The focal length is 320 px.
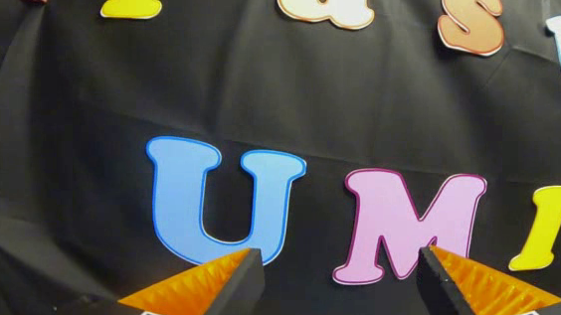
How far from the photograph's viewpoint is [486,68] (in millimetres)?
635

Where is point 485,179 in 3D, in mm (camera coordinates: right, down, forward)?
(464, 75, 634)

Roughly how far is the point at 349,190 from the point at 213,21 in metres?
0.51

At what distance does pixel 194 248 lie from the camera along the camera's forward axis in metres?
0.64

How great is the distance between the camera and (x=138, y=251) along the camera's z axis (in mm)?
654

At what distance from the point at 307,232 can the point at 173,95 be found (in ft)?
1.36

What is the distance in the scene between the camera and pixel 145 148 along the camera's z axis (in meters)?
0.64

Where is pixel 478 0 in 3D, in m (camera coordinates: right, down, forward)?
(0.525, -0.476, 0.650)

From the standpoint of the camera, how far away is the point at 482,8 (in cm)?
64.9

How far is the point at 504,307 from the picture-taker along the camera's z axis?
78mm

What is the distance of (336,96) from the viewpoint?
2.120 ft

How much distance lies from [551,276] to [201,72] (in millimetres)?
1122

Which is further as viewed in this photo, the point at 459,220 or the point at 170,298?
the point at 459,220

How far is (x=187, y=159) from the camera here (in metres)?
0.63

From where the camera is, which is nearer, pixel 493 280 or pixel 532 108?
pixel 493 280

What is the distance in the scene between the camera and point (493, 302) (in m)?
0.08

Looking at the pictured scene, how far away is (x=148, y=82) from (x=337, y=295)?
0.66 metres

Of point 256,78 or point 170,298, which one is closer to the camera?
point 170,298

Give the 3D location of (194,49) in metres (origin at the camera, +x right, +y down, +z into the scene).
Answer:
(-0.194, -0.252, 0.640)

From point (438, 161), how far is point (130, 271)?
0.77 m

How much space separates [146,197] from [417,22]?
77.1 cm
